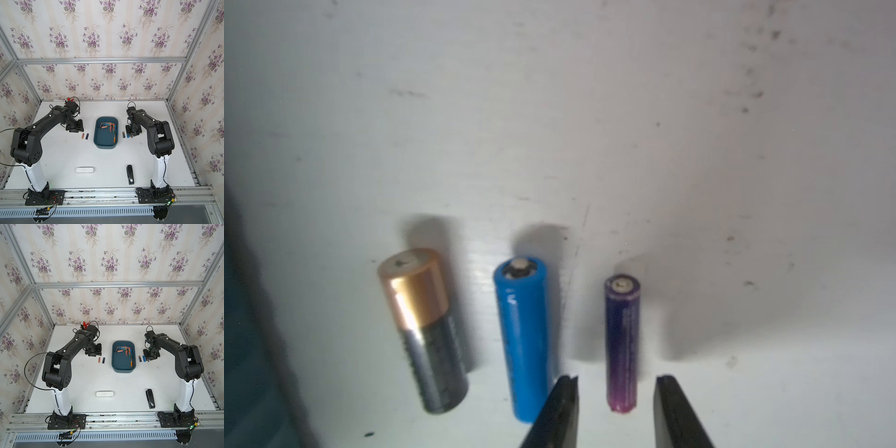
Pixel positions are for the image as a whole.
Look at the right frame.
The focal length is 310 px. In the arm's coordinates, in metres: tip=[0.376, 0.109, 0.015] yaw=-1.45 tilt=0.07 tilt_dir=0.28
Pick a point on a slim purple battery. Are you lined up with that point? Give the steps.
Slim purple battery: at (621, 341)
Spot straight below the gripper: (609, 390)
Error right in the image ≈ 0.003 m
Error up in the image ≈ 0.019 m
Image right, in the arm's axes = (cos(yaw), sin(yaw)) = (cos(-1.45), sin(-1.45)) = (0.121, -0.993)
Image up, in the arm's axes = (-sin(yaw), cos(yaw)) = (0.993, 0.121)
Move = error right × image right + error up × image up = 0.003 × (0.121, -0.993) + 0.019 × (0.993, 0.121) = (0.019, -0.001) m
New position = tip + move = (0.376, 0.109) + (0.019, -0.001) = (0.395, 0.108) m
Length of the move = √(0.019² + (-0.001)²) = 0.019 m
Lined up (within 0.02 m)? 0.019 < 0.02, so yes
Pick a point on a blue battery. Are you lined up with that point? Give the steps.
Blue battery: at (526, 339)
Spot straight below the gripper: (609, 390)
Error right in the image ≈ -0.022 m
Error up in the image ≈ 0.023 m
Image right, in the arm's axes = (cos(yaw), sin(yaw)) = (cos(-1.45), sin(-1.45)) = (0.121, -0.993)
Image up, in the arm's axes = (-sin(yaw), cos(yaw)) = (0.993, 0.121)
Move = error right × image right + error up × image up = -0.022 × (0.121, -0.993) + 0.023 × (0.993, 0.121) = (0.020, 0.025) m
New position = tip + move = (0.376, 0.109) + (0.020, 0.025) = (0.396, 0.134) m
Length of the move = √(0.020² + 0.025²) = 0.032 m
Lined up (within 0.02 m)? 0.032 ≥ 0.02, so no
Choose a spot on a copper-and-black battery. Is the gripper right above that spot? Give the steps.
Copper-and-black battery: at (425, 329)
Spot straight below the gripper: (609, 390)
Error right in the image ≈ -0.049 m
Error up in the image ≈ 0.025 m
Image right, in the arm's axes = (cos(yaw), sin(yaw)) = (cos(-1.45), sin(-1.45)) = (0.121, -0.993)
Image up, in the arm's axes = (-sin(yaw), cos(yaw)) = (0.993, 0.121)
Move = error right × image right + error up × image up = -0.049 × (0.121, -0.993) + 0.025 × (0.993, 0.121) = (0.019, 0.052) m
New position = tip + move = (0.376, 0.109) + (0.019, 0.052) = (0.395, 0.161) m
Length of the move = √(0.019² + 0.052²) = 0.055 m
Lined up (within 0.02 m)? 0.055 ≥ 0.02, so no
